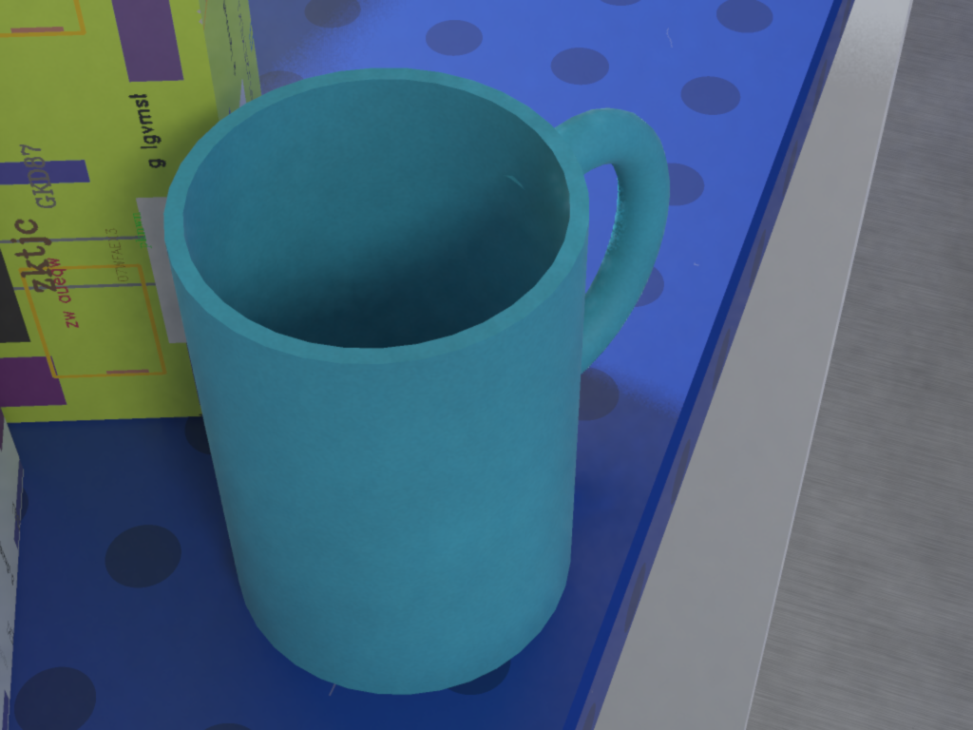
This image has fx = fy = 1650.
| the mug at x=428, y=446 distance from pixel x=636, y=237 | 8.6 centimeters |
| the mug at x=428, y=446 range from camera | 25.3 centimeters |
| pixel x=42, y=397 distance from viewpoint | 34.5 centimeters |
